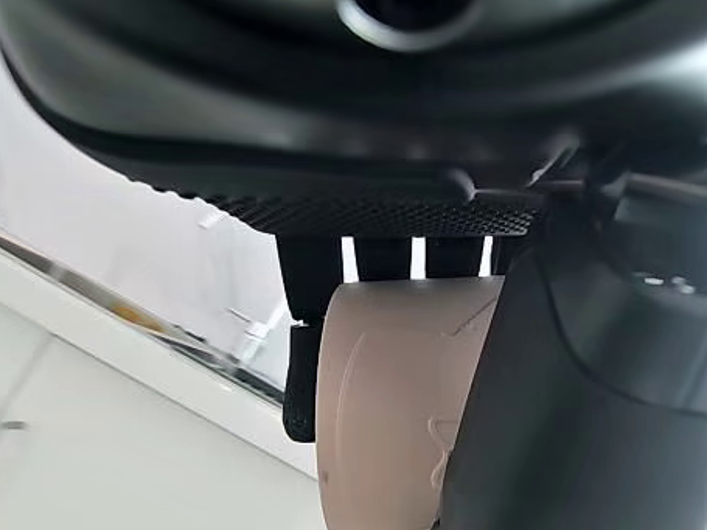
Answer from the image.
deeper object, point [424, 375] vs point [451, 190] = Point [424, 375]
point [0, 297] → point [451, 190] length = 70.0 cm
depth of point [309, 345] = 12.6 cm
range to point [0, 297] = 62.2 cm
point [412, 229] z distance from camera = 9.4 cm
